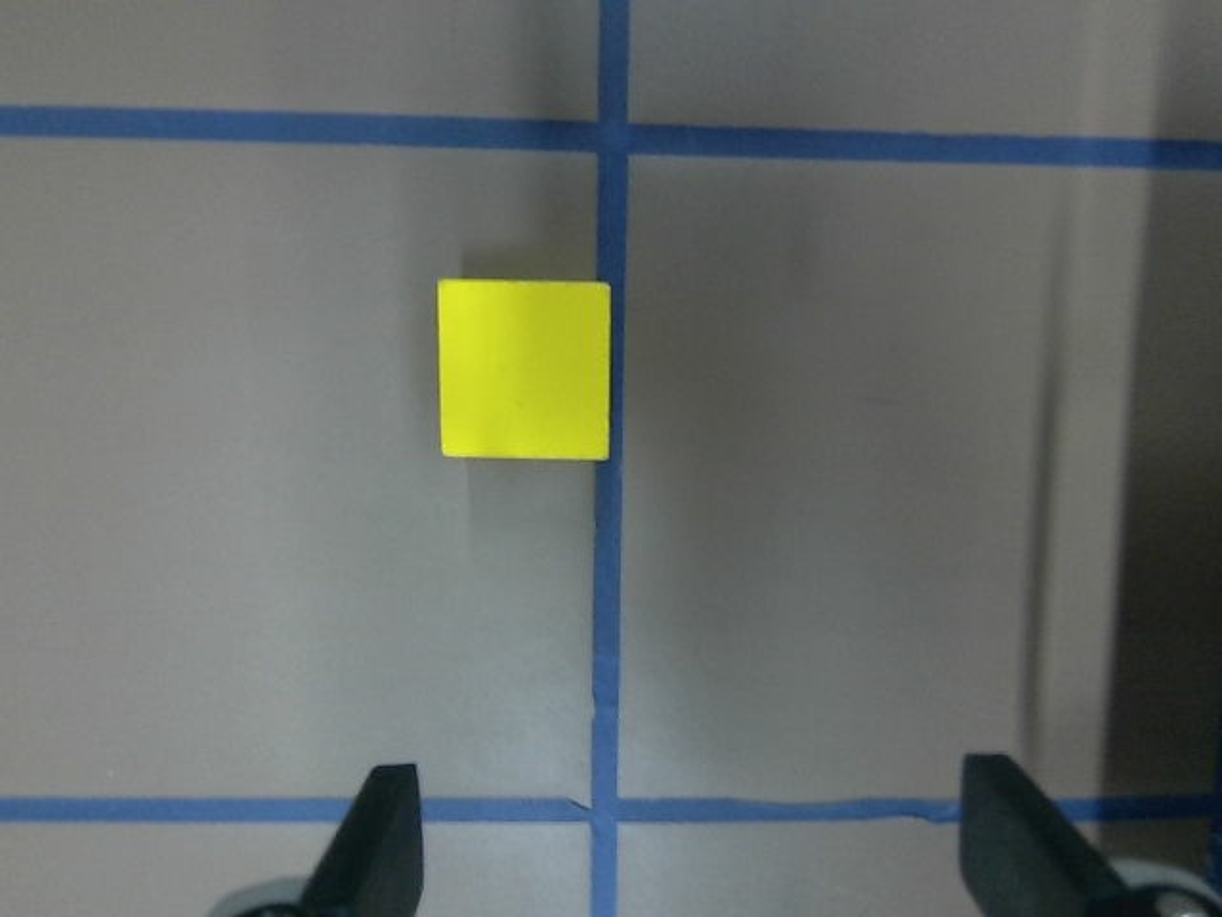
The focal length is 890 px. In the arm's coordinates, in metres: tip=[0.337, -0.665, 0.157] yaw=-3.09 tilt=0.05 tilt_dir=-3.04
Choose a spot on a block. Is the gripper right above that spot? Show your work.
Block: pixel (524, 344)
Spot straight below the gripper: (632, 572)
Error right in the picture ≈ -0.033 m
Error up in the picture ≈ 0.082 m
Picture right, in the arm's axes = (cos(yaw), sin(yaw)) = (cos(-3.09), sin(-3.09)) = (-0.999, -0.052)
Picture up, in the arm's axes = (-sin(yaw), cos(yaw)) = (0.052, -0.999)
Move = error right × picture right + error up × picture up = -0.033 × (-0.999, -0.052) + 0.082 × (0.052, -0.999) = (0.037, -0.080) m
Goal = tip + move = (0.337, -0.665) + (0.037, -0.080) = (0.374, -0.745) m
Distance to move = √(0.037² + (-0.080)²) = 0.088 m
Lined up (within 0.02 m)? 0.088 ≥ 0.02, so no
